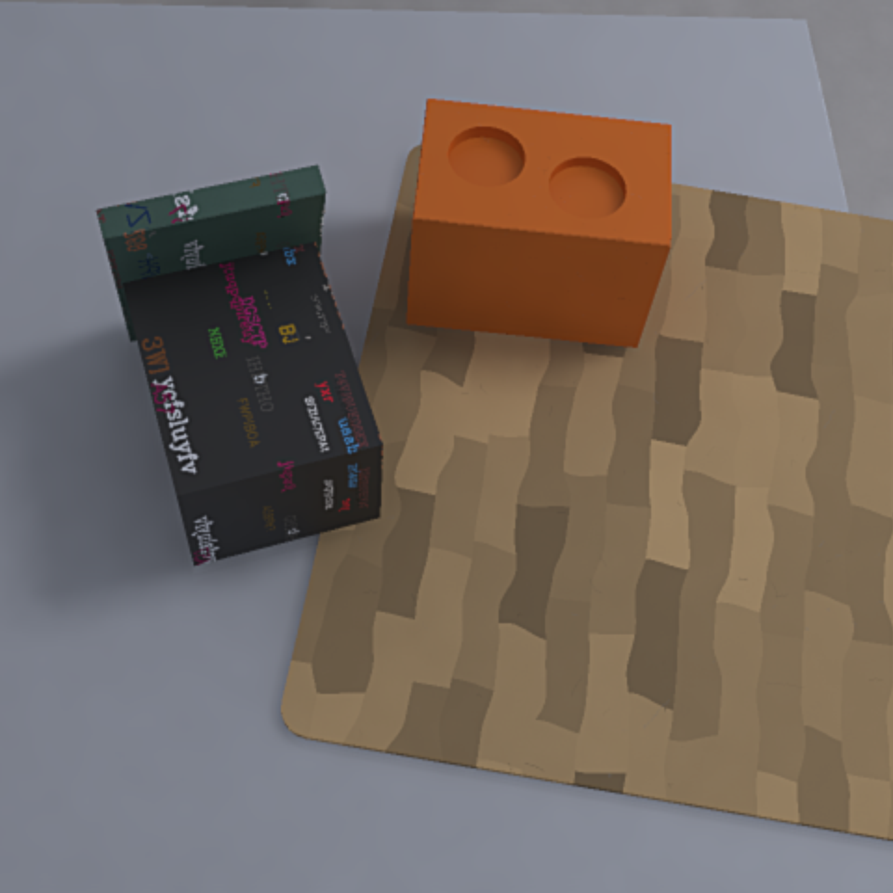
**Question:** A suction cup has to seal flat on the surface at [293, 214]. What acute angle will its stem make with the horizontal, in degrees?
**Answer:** 13°

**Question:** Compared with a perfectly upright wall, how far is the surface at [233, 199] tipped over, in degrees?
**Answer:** 76°

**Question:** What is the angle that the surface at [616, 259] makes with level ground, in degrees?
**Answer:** 90°

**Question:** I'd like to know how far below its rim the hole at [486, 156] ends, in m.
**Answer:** 0.007 meters

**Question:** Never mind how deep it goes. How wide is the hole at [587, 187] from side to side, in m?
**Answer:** 0.032 meters

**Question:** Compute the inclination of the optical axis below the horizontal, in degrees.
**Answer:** 61°

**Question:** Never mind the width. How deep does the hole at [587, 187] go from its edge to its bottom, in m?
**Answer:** 0.006 meters

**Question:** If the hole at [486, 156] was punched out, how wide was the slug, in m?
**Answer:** 0.032 meters

